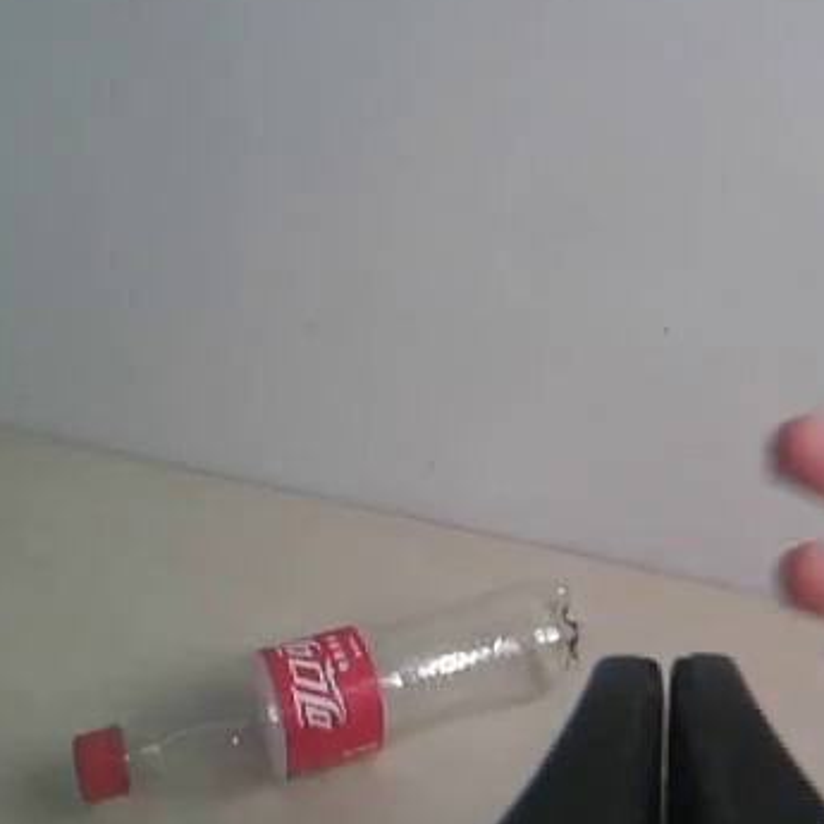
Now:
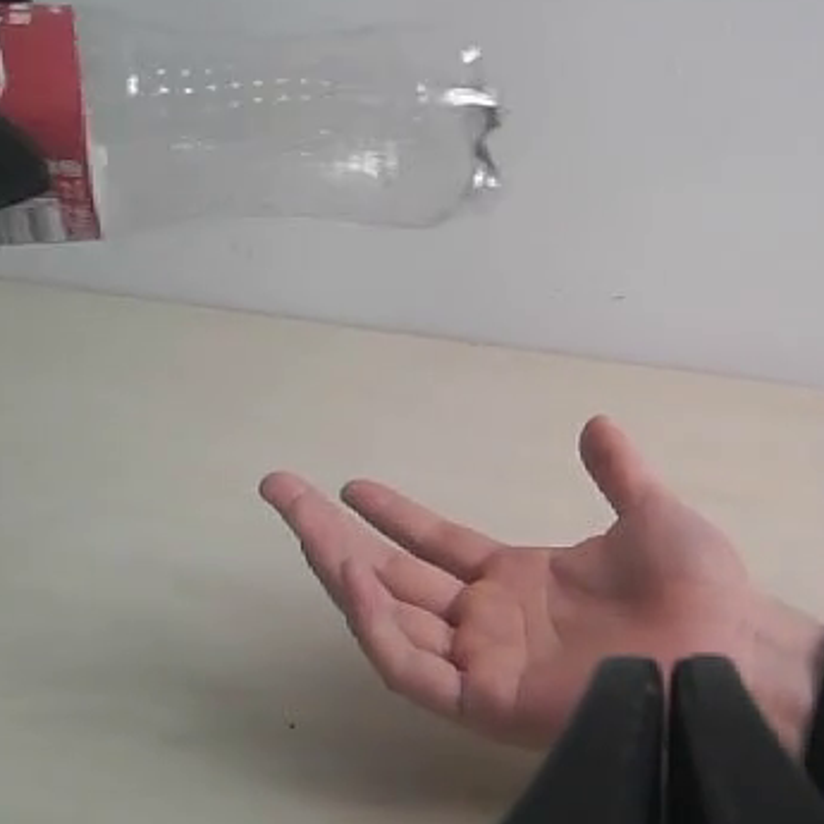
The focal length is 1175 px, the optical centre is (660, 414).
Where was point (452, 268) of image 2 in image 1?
[633, 498]
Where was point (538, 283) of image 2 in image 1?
[717, 518]
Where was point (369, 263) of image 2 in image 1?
[553, 487]
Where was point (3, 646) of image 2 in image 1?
out of view
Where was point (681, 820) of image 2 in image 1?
on the gripper
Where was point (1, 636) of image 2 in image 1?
out of view
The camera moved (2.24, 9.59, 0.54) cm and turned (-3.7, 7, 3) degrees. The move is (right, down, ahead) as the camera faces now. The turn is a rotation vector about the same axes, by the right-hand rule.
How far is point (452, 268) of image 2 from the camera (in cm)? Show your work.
In image 1: (633, 498)
Lens distortion: small
With the camera's turn undone = (633, 498) rotated by (3.7, -7, -3) degrees = (491, 427)
Parallax in y = 427 - 268 = 159 px
Pixels from centre = 427 - 414 = 13 px
Depth = (focal length × move down - pixels from centre × move ahead) / parallax = (1175 × 9.59 - 13 × 0.54) / 159 = (11268.25 - 7.02) / 159 = 11261.23 / 159 = 70.8 cm
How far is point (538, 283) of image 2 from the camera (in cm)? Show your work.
In image 1: (717, 518)
Lens distortion: small
With the camera's turn undone = (717, 518) rotated by (3.7, -7, -3) degrees = (577, 443)
Parallax in y = 443 - 283 = 160 px
Pixels from centre = 443 - 414 = 29 px
Depth = (focal length × move down - pixels from centre × move ahead) / parallax = (1175 × 9.59 - 29 × 0.54) / 160 = (11268.25 - 15.66) / 160 = 11252.59 / 160 = 70.3 cm
